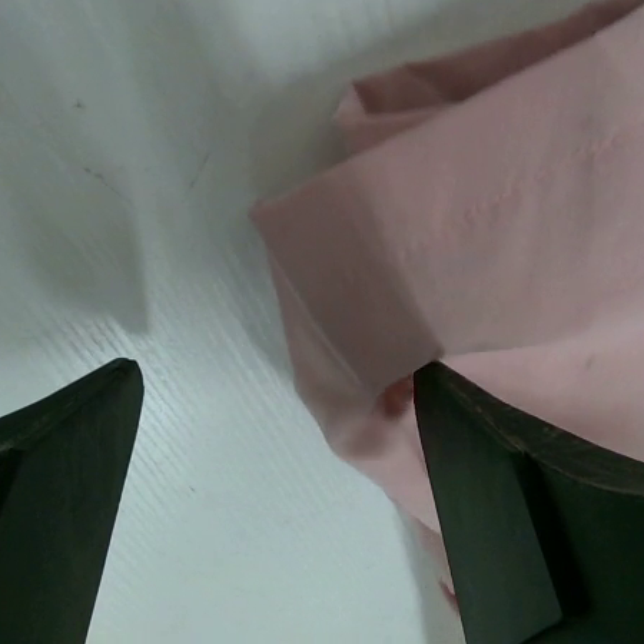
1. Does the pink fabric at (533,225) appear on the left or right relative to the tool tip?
right
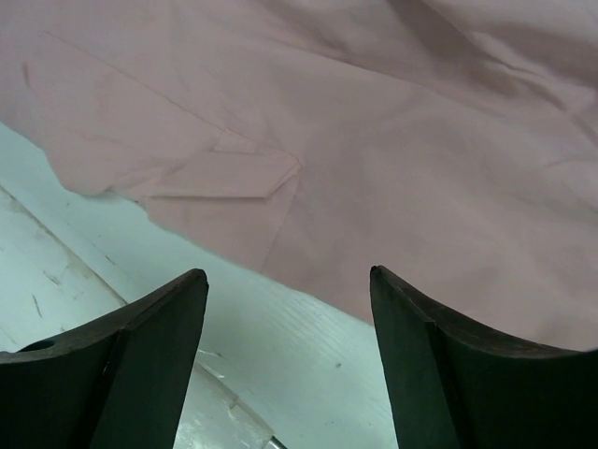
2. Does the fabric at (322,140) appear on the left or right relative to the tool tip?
right
